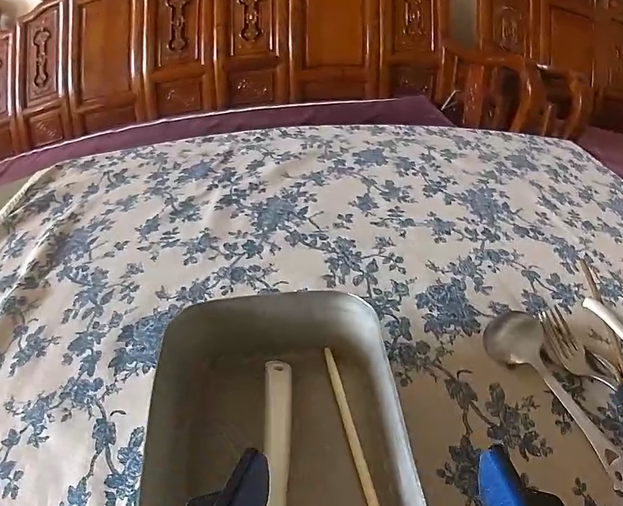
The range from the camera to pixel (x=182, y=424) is 22 cm.
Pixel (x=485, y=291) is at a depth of 34 cm.
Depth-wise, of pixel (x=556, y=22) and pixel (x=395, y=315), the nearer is pixel (x=395, y=315).
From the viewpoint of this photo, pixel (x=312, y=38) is 121 cm away.
